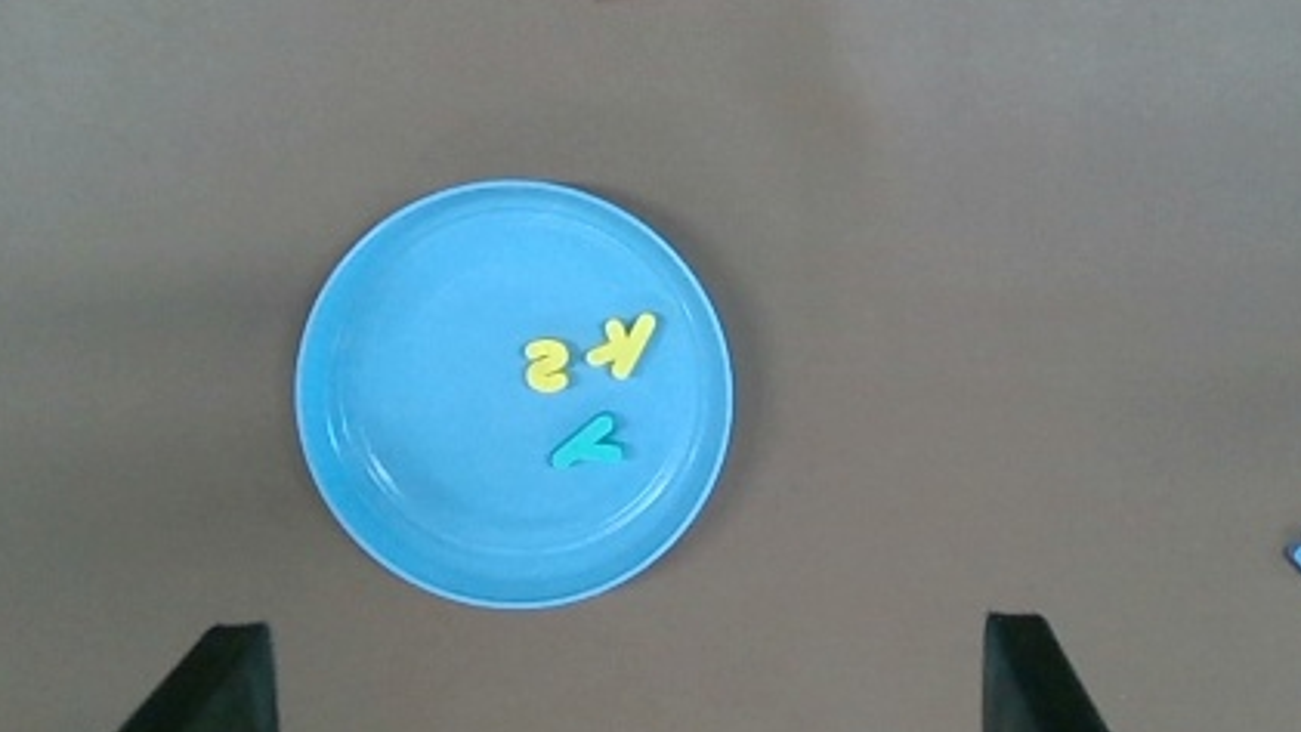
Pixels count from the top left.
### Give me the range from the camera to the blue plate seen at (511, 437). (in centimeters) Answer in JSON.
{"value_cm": 56}

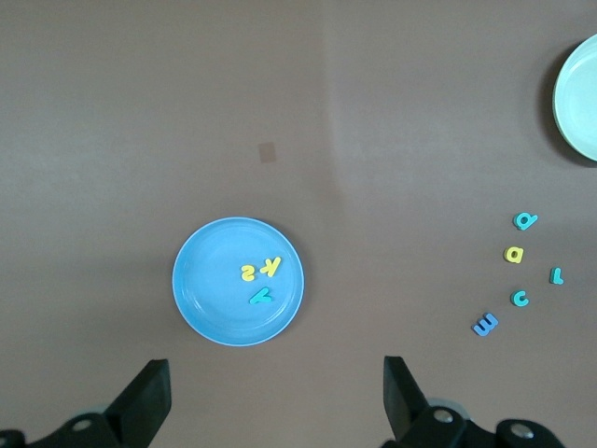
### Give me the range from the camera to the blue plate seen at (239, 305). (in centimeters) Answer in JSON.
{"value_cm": 56}

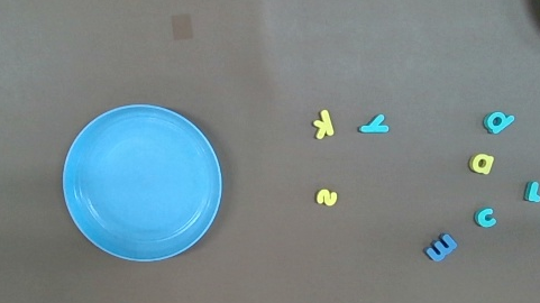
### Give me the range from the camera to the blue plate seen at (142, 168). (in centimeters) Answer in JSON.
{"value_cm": 56}

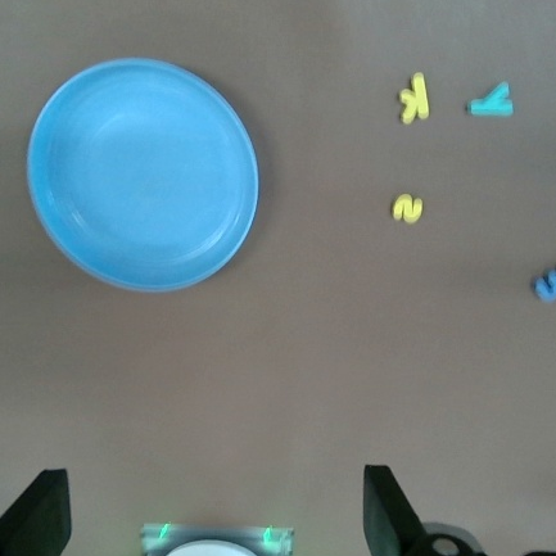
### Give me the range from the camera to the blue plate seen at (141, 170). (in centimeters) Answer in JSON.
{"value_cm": 44}

